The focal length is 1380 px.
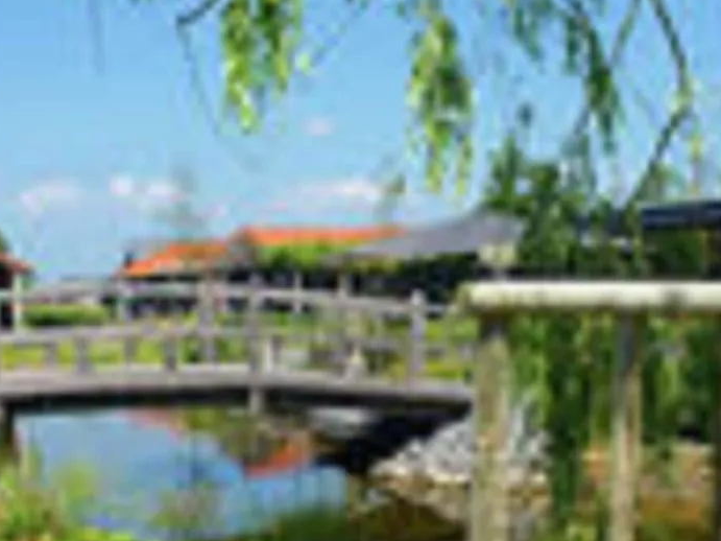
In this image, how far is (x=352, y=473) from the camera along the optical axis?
24996mm

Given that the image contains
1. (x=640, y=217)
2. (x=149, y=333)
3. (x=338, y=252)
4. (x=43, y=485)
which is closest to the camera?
(x=640, y=217)

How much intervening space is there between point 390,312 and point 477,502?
50.7 ft

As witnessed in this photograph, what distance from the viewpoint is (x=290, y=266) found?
168 ft

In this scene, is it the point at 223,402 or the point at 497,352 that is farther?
the point at 223,402

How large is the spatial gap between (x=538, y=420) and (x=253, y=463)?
2091 centimetres

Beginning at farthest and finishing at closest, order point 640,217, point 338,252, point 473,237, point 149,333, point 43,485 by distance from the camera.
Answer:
point 338,252 → point 473,237 → point 149,333 → point 43,485 → point 640,217

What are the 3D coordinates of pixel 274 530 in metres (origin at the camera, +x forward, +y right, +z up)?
(14.12, -0.88, -2.66)

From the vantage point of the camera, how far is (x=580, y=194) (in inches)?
280

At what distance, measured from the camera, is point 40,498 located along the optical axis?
12.3m

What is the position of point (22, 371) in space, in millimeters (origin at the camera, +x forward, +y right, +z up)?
(20670, -5061, -1510)

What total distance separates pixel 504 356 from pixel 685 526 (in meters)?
12.7

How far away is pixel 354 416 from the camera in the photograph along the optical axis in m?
27.9

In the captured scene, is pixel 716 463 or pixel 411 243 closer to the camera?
pixel 716 463

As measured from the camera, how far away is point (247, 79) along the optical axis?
5.53 meters

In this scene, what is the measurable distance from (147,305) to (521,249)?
54.5m

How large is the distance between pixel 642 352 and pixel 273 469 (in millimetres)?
19890

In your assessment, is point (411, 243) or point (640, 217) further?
point (411, 243)

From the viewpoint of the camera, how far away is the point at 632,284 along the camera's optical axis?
5.85 meters

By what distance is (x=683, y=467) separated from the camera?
20114 mm

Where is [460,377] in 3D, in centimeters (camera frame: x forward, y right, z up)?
(2233, 162, -173)

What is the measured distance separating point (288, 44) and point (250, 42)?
164 millimetres

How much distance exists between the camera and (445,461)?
23.1 metres
